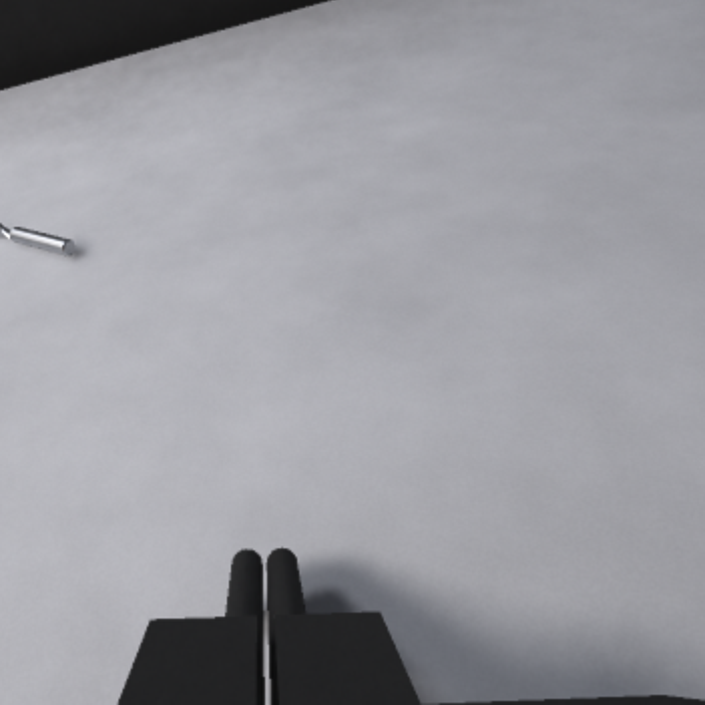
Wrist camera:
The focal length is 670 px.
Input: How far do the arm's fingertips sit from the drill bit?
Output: About 202 millimetres straight-line.
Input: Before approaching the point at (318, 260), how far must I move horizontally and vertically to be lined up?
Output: Move 21 millimetres right and 83 millimetres up.
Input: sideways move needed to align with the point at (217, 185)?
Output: About 20 millimetres left.
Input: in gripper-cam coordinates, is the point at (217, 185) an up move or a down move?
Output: Go up to aim at the point at (217, 185).
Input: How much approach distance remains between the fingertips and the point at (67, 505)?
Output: About 35 millimetres.
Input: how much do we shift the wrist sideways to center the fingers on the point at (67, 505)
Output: About 54 millimetres left, I think.
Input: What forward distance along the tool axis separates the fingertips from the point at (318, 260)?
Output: Estimated 95 millimetres.
